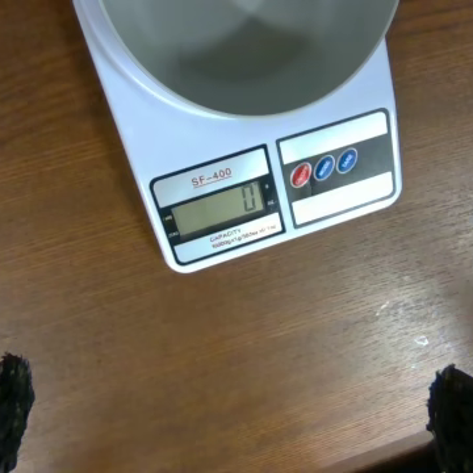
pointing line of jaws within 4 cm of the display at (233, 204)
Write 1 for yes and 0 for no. 1
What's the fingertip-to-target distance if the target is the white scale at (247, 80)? The white scale at (247, 80) sits 152 mm from the gripper's fingertips.
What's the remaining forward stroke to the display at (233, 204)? To be level with the display at (233, 204), the gripper must still advance 159 mm.
